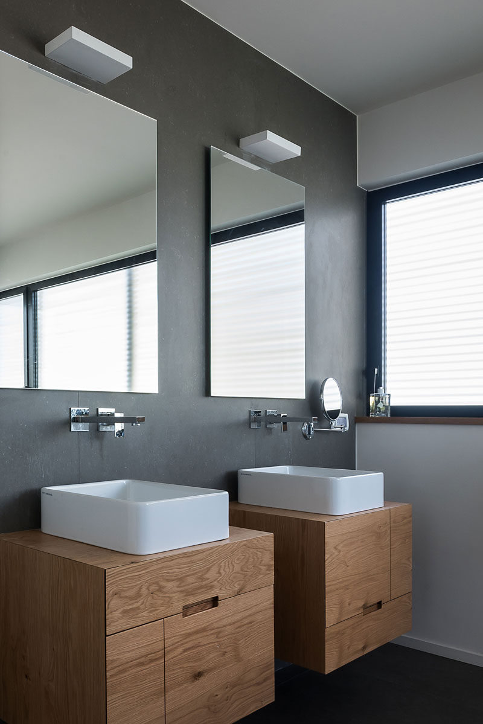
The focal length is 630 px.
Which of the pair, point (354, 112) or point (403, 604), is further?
point (354, 112)

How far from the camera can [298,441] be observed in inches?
113

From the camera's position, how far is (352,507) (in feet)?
7.57

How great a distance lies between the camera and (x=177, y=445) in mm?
2307

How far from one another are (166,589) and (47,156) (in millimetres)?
1334

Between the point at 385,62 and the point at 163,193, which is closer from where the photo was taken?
the point at 163,193

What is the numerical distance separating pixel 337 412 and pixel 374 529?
2.53ft

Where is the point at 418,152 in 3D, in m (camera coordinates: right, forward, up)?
(0.87, 3.12, 1.03)

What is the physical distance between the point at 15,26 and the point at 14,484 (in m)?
1.34

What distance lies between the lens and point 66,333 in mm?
1991

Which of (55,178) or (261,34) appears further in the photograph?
(261,34)

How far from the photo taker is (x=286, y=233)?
2.83m

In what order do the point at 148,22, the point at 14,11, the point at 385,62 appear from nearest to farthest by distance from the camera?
the point at 14,11
the point at 148,22
the point at 385,62

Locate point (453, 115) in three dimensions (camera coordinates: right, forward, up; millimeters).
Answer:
(1005, 3008, 1170)

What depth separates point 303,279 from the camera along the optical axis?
2.92 metres

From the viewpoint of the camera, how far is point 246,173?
262cm

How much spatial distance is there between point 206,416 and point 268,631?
84cm

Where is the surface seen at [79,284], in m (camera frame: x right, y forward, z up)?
(-0.52, 2.03, 0.25)

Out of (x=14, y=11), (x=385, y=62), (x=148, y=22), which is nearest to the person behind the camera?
(x=14, y=11)

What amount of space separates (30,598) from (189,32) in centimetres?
206

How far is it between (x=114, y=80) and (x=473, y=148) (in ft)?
5.56

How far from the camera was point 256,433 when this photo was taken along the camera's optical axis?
266 centimetres

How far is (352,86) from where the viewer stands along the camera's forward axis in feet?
10.00
